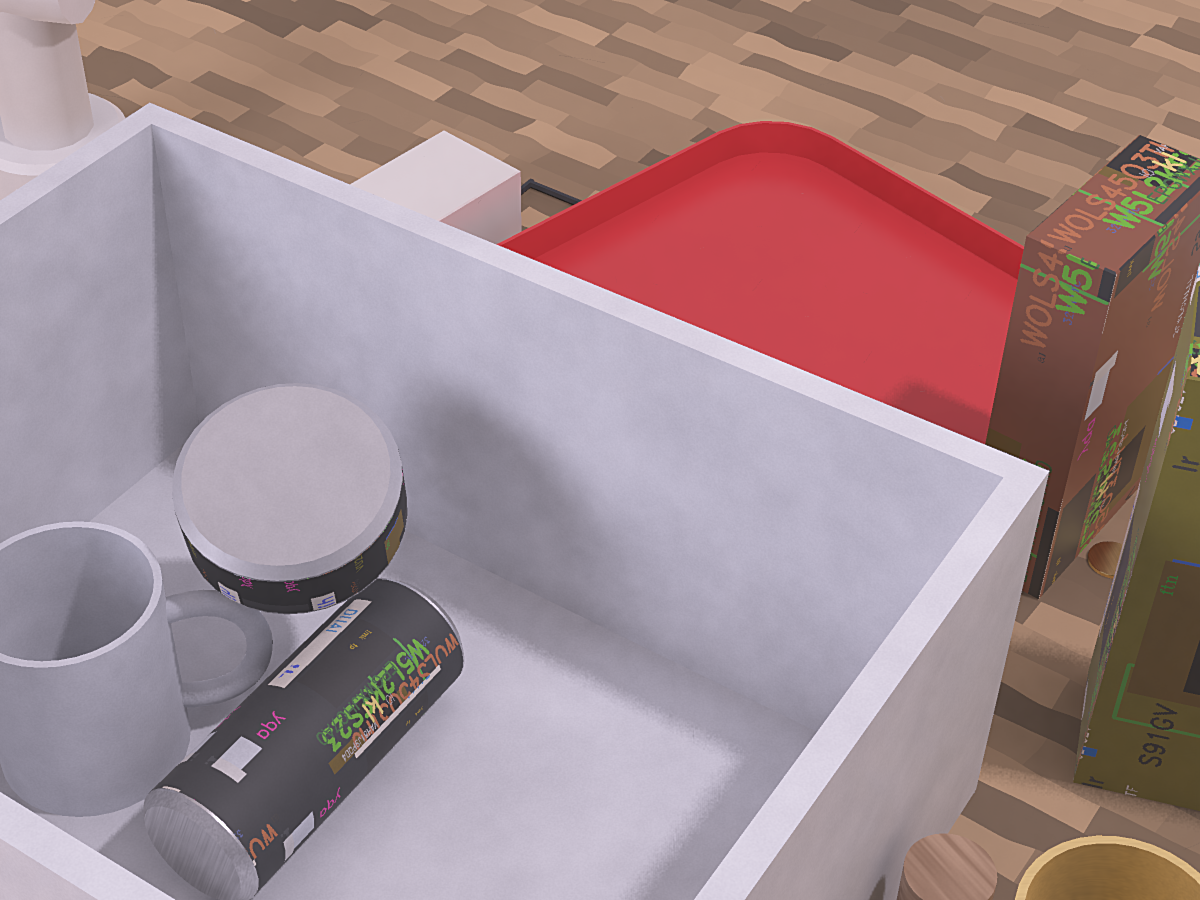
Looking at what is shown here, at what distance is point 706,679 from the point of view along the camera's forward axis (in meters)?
0.813

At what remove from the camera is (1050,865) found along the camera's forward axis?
0.633 m

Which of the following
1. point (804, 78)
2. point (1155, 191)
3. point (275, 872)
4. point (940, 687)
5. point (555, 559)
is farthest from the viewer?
point (804, 78)

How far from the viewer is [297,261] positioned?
0.807m

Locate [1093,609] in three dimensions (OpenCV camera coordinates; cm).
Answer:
(21.1, 6.8, 85.0)

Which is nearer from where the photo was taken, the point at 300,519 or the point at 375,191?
the point at 300,519

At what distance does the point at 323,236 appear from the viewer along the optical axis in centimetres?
78.8

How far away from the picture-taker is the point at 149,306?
2.800 ft

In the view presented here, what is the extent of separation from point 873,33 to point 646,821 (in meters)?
0.608

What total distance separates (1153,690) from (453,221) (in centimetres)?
42.9

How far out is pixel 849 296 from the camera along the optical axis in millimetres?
1003

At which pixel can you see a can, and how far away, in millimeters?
(303, 740), 723 millimeters

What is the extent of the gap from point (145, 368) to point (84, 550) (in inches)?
5.14

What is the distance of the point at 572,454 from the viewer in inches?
30.69

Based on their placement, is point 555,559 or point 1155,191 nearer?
point 1155,191

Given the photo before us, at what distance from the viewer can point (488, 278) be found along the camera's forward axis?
748mm

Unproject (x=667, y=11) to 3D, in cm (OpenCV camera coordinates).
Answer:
(4.1, -26.8, 121.5)

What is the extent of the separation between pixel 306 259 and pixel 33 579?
16.6 centimetres

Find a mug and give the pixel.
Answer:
[109,694]
